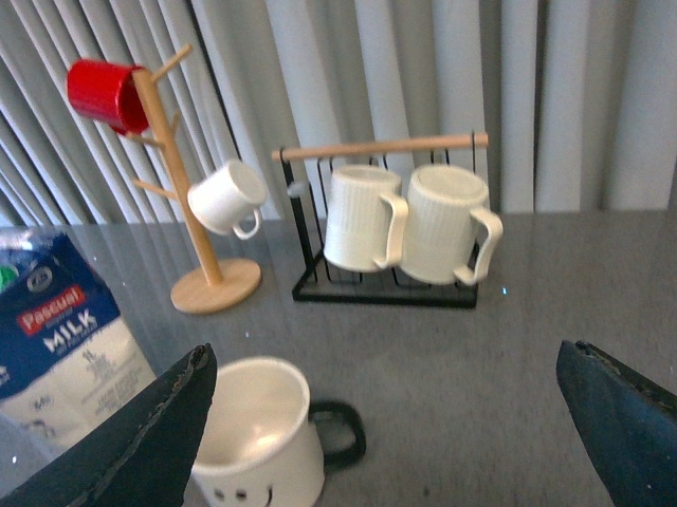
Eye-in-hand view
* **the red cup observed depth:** 462 mm
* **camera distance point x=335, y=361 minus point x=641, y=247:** -85 mm
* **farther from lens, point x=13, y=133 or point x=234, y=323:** point x=13, y=133
